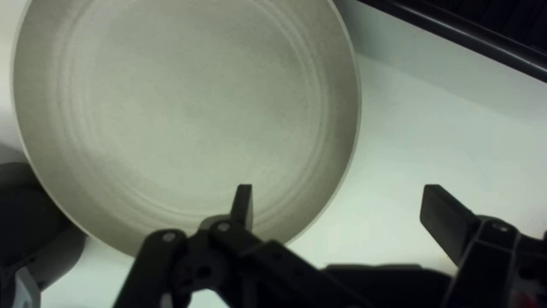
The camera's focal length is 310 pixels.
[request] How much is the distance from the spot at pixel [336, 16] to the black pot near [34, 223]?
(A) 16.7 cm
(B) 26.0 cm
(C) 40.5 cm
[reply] B
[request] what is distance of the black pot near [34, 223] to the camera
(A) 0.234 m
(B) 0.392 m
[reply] A
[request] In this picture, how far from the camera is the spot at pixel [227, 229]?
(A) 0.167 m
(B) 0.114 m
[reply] B
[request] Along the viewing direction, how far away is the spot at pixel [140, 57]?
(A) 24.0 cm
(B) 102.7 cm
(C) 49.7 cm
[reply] A
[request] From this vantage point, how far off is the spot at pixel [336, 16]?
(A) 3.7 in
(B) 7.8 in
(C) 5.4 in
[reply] B
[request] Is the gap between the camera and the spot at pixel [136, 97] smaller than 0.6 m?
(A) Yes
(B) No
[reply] A
